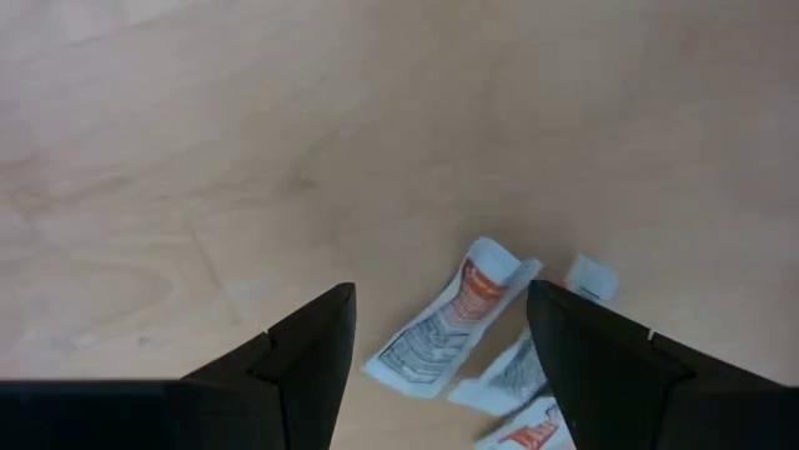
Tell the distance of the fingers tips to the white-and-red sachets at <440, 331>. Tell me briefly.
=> Around 0.022 m to the white-and-red sachets at <440, 331>.
